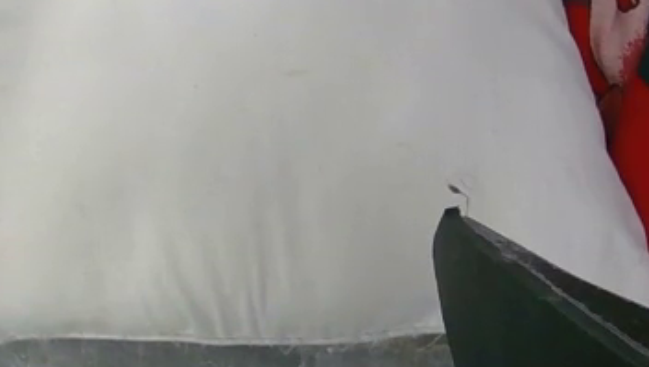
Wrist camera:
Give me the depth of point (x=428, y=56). 29.4 cm
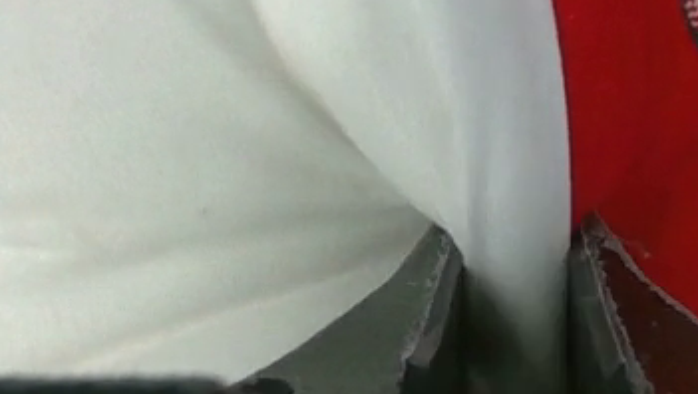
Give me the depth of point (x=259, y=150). 15.6 cm
